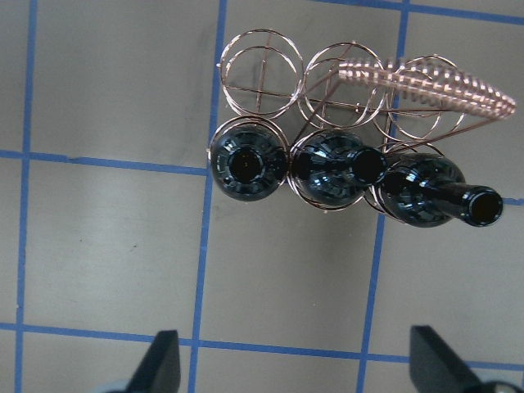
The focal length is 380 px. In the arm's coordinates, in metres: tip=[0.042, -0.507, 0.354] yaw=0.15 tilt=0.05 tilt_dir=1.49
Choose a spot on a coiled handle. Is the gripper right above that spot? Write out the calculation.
Coiled handle: pixel (426, 83)
Where the gripper would land: (270, 227)
Gap right in the picture ≈ 0.073 m
Gap up in the picture ≈ 0.113 m
Picture right, in the arm's axes = (cos(yaw), sin(yaw)) = (cos(0.15), sin(0.15)) = (0.989, 0.149)
Picture up, in the arm's axes = (-sin(yaw), cos(yaw)) = (-0.149, 0.989)
Move = gap right × picture right + gap up × picture up = 0.073 × (0.989, 0.149) + 0.113 × (-0.149, 0.989) = (0.055, 0.123) m
New position = tip + move = (0.042, -0.507) + (0.055, 0.123) = (0.097, -0.384) m
Length of the move = √(0.055² + 0.123²) = 0.135 m
Lined up (within 0.02 m)? 0.135 ≥ 0.02, so no
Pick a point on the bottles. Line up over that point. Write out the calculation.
Bottles: pixel (246, 164)
Where the gripper would land: (270, 227)
Gap right in the picture ≈ -0.022 m
Gap up in the picture ≈ 0.076 m
Picture right, in the arm's axes = (cos(yaw), sin(yaw)) = (cos(0.15), sin(0.15)) = (0.989, 0.149)
Picture up, in the arm's axes = (-sin(yaw), cos(yaw)) = (-0.149, 0.989)
Move = gap right × picture right + gap up × picture up = -0.022 × (0.989, 0.149) + 0.076 × (-0.149, 0.989) = (-0.033, 0.072) m
New position = tip + move = (0.042, -0.507) + (-0.033, 0.072) = (0.009, -0.435) m
Length of the move = √((-0.033)² + 0.072²) = 0.079 m
Already lined up (within 0.02 m)? 0.079 ≥ 0.02, so no
